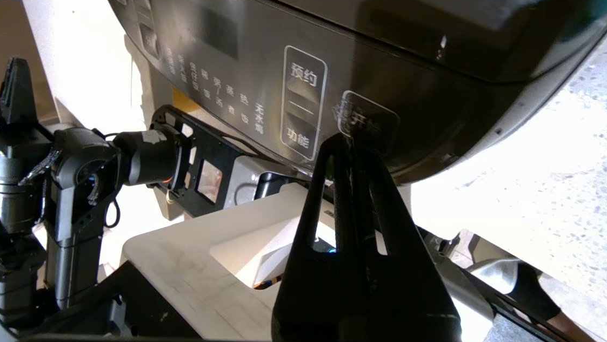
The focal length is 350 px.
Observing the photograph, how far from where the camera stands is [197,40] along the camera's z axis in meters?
0.153

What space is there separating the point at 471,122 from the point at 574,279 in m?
0.279

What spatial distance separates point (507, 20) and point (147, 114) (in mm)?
722

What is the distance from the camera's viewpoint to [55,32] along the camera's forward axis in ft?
2.819

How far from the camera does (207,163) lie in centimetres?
57.1

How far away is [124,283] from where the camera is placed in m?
0.246

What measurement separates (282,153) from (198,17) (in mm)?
66

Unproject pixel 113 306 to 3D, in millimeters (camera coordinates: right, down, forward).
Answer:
(-129, 92, 242)

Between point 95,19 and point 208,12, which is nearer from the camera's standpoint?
point 208,12

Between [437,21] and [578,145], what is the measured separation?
232 millimetres

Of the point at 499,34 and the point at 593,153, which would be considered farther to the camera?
the point at 593,153

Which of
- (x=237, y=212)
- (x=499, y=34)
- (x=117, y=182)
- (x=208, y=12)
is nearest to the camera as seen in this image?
(x=499, y=34)

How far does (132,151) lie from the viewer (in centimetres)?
52.2

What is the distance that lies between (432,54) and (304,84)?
46 mm

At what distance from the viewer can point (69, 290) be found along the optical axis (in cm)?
53.6

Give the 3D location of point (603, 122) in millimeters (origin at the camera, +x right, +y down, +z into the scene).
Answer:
(206, -33, 231)

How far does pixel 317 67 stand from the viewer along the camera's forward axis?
11.2 cm

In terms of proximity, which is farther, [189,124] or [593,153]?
[189,124]

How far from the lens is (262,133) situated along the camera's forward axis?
6.08 inches

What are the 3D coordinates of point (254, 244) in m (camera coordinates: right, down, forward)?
(-0.048, 0.071, 0.342)

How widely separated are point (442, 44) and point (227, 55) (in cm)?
8.8

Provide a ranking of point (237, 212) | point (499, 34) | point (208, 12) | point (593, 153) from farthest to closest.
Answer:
point (237, 212)
point (593, 153)
point (208, 12)
point (499, 34)

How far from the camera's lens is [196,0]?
0.457 ft
